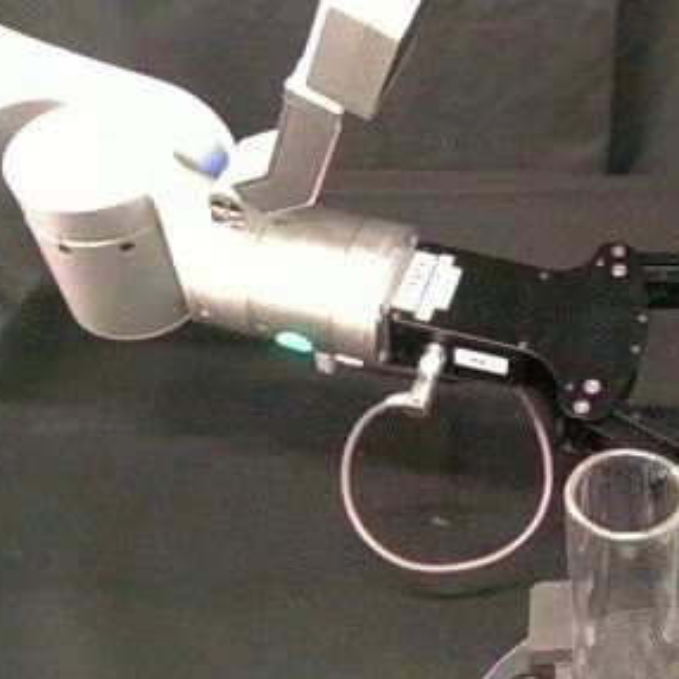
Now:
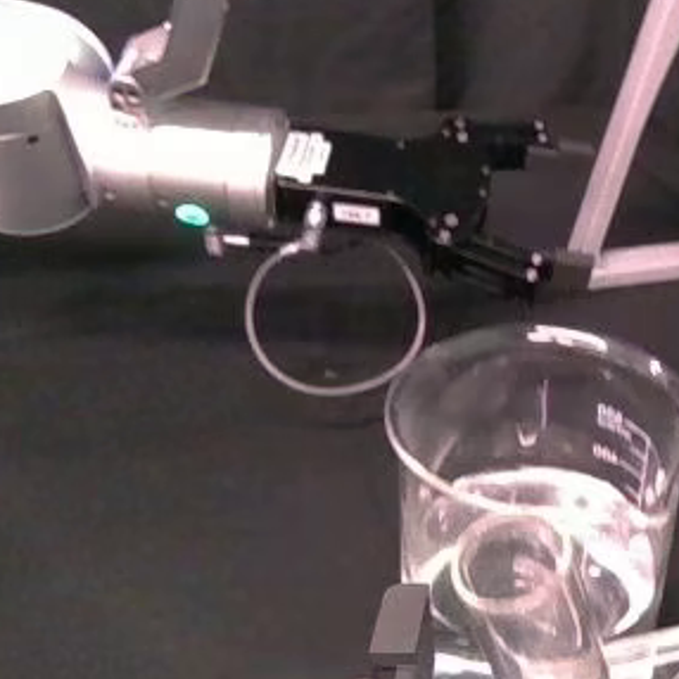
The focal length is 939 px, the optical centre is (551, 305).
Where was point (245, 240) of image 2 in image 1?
[358, 362]
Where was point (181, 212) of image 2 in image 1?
[282, 338]
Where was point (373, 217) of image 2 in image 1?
[501, 366]
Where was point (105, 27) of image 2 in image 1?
[272, 66]
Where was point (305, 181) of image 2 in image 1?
[424, 318]
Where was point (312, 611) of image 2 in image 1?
out of view
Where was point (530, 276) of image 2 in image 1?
out of view
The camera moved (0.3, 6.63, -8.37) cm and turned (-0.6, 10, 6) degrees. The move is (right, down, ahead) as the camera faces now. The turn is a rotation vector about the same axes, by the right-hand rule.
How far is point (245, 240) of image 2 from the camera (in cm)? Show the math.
Same point in image 1: (358, 362)
Lens distortion: small
With the camera's turn undone = (358, 362) rotated by (0.6, -10, -6) degrees = (187, 385)
Parallax in y = 385 - 240 = 145 px
Pixels from centre = 385 - 305 = 80 px
Depth = (focal length * move down - pixels from centre * move ahead) / parallax = (939 * 6.63 - 80 * (-8.37)) / 145 = (6225.57 - (-669.6)) / 145 = 6895.17 / 145 = 47.6 cm
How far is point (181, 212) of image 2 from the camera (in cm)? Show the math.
Same point in image 1: (282, 338)
Lens distortion: small
With the camera's turn undone = (282, 338) rotated by (0.6, -10, -6) degrees = (99, 369)
Parallax in y = 369 - 212 = 157 px
Pixels from centre = 369 - 305 = 64 px
Depth = (focal length * move down - pixels from centre * move ahead) / parallax = (939 * 6.63 - 64 * (-8.37)) / 157 = (6225.57 - (-535.68)) / 157 = 6761.25 / 157 = 43.1 cm
